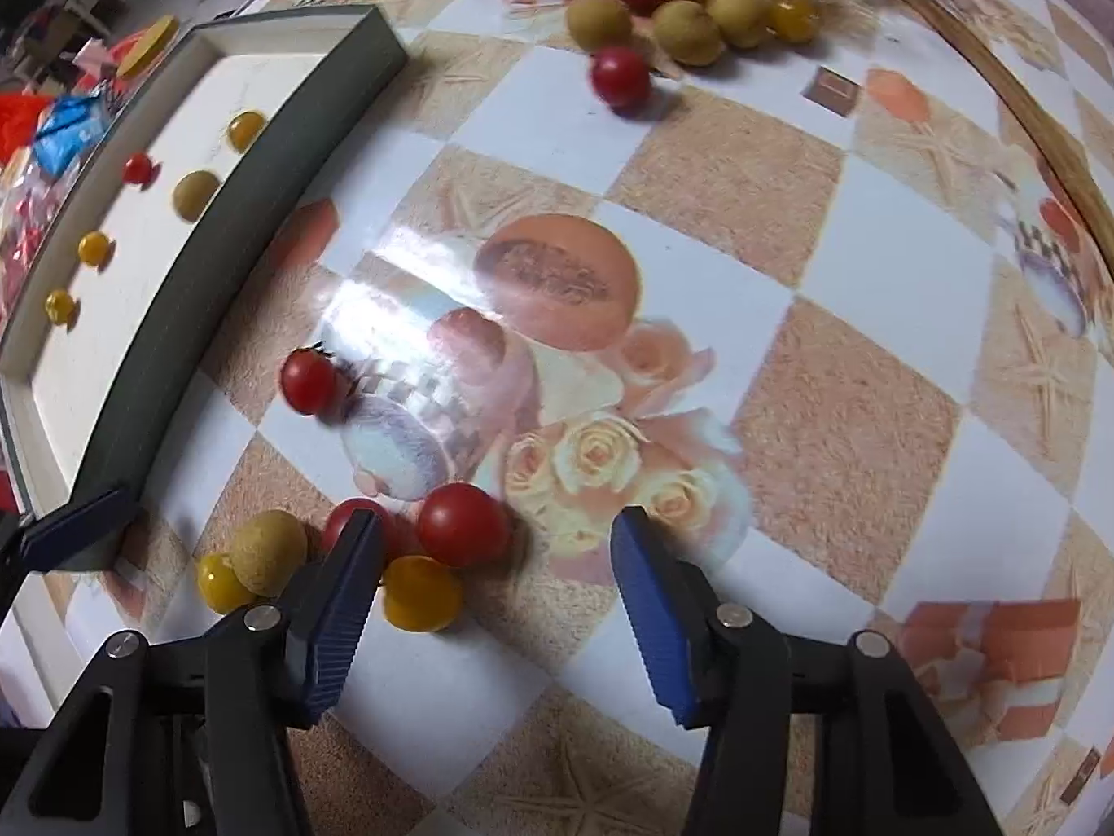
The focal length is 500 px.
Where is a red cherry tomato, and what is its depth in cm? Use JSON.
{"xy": [465, 526], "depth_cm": 12.2}
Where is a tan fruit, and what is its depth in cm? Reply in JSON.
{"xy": [686, 33], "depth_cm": 13.4}
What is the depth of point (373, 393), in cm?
15.7
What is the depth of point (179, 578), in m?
0.17
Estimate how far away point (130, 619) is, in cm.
17.0
